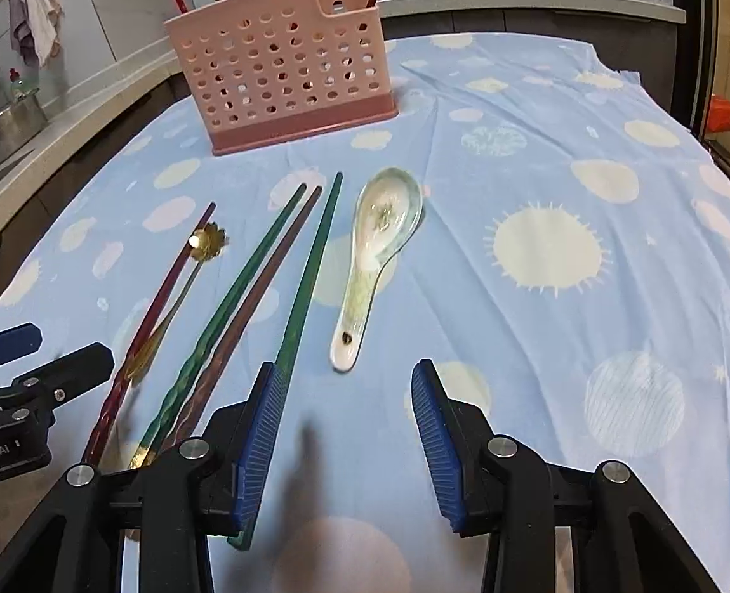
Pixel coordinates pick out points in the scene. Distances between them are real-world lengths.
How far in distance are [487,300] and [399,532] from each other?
10.7 centimetres

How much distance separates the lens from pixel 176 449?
75 millimetres

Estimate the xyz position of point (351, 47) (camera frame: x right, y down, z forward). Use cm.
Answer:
(-0.9, -20.7, 28.1)

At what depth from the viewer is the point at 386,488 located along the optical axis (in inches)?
5.03

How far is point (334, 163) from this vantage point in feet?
0.936

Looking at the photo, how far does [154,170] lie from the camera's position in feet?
1.176

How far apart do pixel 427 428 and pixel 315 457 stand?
0.191 ft

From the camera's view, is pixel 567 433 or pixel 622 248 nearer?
pixel 567 433

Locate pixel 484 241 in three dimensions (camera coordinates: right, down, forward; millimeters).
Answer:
(63, -29, 202)

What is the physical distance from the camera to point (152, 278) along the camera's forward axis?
0.234m

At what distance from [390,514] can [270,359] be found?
8.8cm

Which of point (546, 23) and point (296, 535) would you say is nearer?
point (296, 535)

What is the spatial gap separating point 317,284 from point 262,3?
0.236 meters

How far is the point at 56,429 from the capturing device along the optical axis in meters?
0.161

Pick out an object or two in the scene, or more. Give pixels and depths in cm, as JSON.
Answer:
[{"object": "dark red chopstick", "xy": [165, 288], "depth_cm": 22.3}, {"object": "brown chopstick", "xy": [255, 301], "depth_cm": 20.1}, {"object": "pink perforated utensil holder", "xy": [280, 70], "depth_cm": 28.7}, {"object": "gold flower spoon", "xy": [204, 244], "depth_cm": 23.5}, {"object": "white ceramic spoon", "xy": [376, 250], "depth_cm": 20.7}]

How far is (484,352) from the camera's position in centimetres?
15.7

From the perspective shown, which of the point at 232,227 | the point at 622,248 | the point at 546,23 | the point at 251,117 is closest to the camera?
the point at 622,248

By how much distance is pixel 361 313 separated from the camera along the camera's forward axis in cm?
18.3
